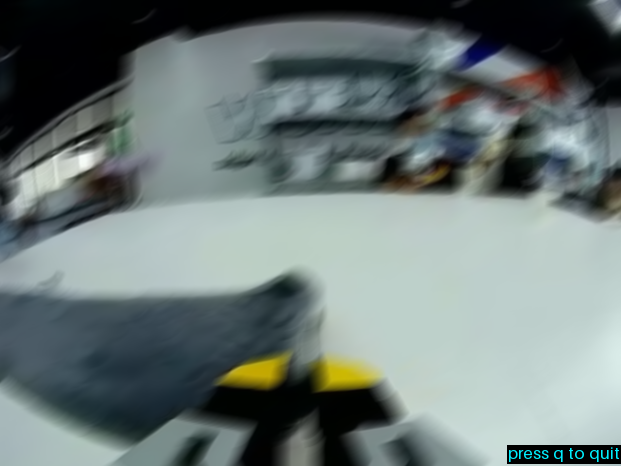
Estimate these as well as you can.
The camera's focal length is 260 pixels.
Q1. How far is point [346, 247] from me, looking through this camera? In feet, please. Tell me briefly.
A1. 1.3 ft.

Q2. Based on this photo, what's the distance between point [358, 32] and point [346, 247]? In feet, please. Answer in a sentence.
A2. I get 9.7 ft.

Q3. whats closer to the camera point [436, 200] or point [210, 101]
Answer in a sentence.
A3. The nearer one is point [436, 200].

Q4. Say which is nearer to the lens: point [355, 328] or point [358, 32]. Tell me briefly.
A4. Point [355, 328], it seems.

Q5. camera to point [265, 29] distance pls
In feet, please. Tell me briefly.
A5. Looks like 7.1 ft.

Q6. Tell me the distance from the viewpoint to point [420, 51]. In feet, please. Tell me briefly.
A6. 6.7 ft from the camera.

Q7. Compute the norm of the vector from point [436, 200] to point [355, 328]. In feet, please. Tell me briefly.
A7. Close to 2.3 ft.

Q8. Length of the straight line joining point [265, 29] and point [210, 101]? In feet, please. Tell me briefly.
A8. About 3.5 ft.

